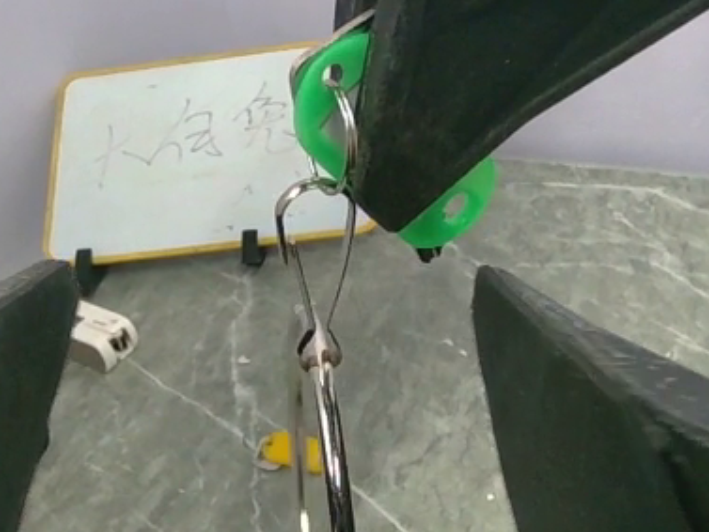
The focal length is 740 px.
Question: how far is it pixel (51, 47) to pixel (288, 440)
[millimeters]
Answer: 450 millimeters.

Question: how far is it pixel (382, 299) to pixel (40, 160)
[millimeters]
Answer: 368 millimeters.

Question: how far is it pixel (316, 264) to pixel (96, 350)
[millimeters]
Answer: 195 millimeters.

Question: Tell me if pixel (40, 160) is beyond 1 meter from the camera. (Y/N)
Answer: N.

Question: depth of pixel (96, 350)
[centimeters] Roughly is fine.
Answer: 54 centimeters.

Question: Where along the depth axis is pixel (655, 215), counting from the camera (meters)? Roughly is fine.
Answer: 0.63 meters.

